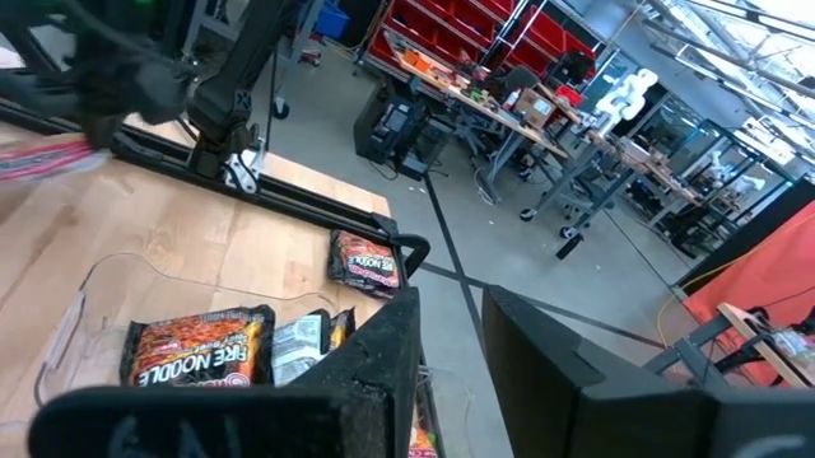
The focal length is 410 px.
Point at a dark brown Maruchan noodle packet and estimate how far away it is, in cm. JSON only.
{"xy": [199, 350], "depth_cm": 42.1}
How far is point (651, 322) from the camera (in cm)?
375.6
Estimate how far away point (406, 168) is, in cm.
326.0
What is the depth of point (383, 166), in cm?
316.8
